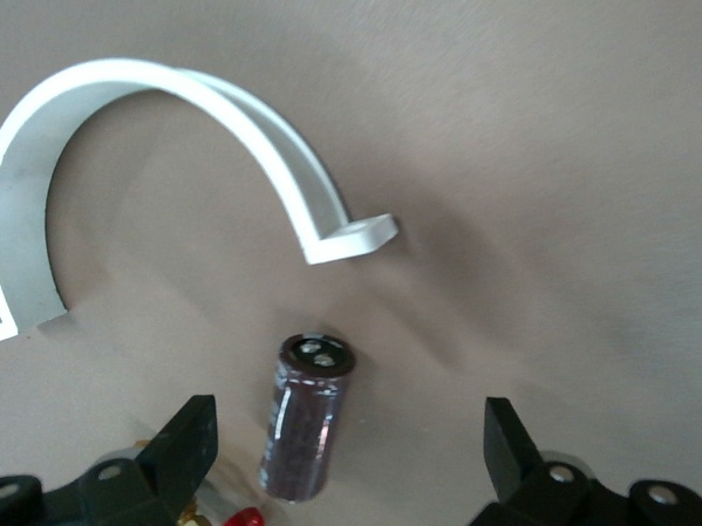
- What translation of the gripper, in its own frame, lands the fingertips on the dark electrolytic capacitor near (307, 414), in centimetres? Answer in JSON. Use signs: + is right and down and forward.
- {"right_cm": -1.6, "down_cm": 0.0, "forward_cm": 0.5}
- what's the side-to-side gap from the fingers to the white curved clamp near (358, 233)
[centimetres] Answer in JSON. Use signs: + is right.
- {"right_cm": 0.4}
- up or down, end-effector frame, gripper line to the white curved clamp near (358, 233), how far
[centimetres] Answer in JSON. Count down as positive.
- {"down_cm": -6.9}
